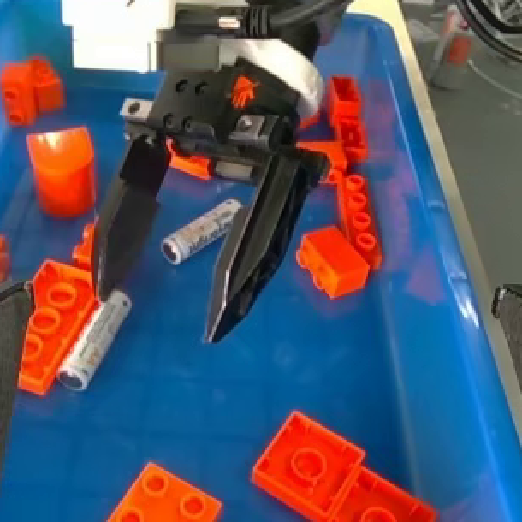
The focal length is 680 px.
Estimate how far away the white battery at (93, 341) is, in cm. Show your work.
Real size ≈ 4.6 cm
Edges: (67, 387), (122, 292)
Apparent size = √((122 - 67)² + (387 - 292)²) = 110 px
Distance from the camera = focal length · real size / apparent size = 680 · 4.6 / 110 = 28.4 cm
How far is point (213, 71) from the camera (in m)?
0.26
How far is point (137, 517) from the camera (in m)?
0.22
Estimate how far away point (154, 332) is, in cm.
28.5
